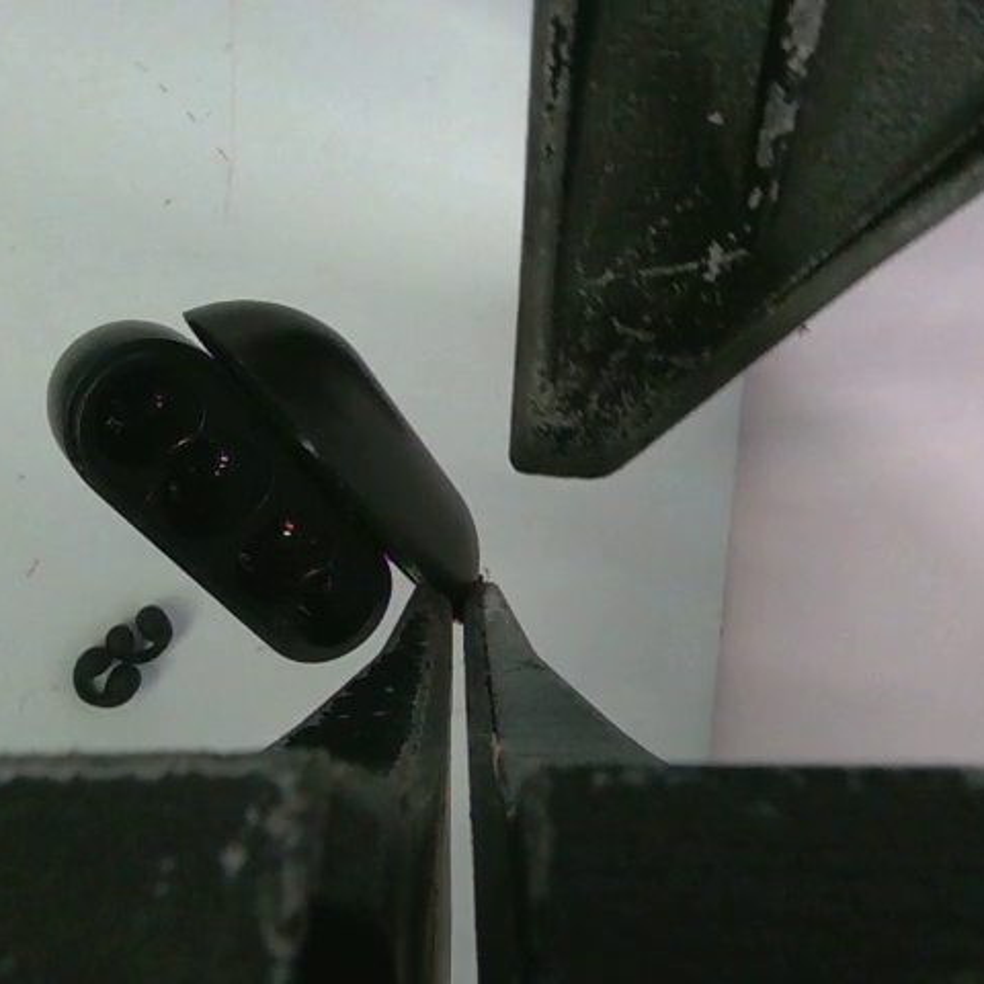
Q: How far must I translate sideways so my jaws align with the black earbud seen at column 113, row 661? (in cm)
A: Left by 14.5 centimeters.
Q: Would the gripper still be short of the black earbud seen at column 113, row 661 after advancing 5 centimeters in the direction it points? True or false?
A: True.
